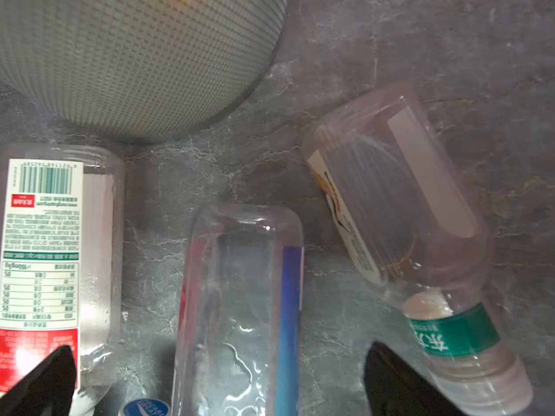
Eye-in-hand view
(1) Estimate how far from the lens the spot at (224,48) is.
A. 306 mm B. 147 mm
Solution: B
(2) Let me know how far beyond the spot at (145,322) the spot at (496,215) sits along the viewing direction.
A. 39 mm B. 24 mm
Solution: A
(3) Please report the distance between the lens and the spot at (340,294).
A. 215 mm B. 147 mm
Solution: A
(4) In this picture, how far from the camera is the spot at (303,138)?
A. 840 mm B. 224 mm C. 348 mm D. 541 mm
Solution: B
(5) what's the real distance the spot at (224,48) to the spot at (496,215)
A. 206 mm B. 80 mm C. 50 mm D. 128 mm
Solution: A
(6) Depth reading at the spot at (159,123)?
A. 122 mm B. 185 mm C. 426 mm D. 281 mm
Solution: B
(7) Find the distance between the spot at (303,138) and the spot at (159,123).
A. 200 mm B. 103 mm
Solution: B
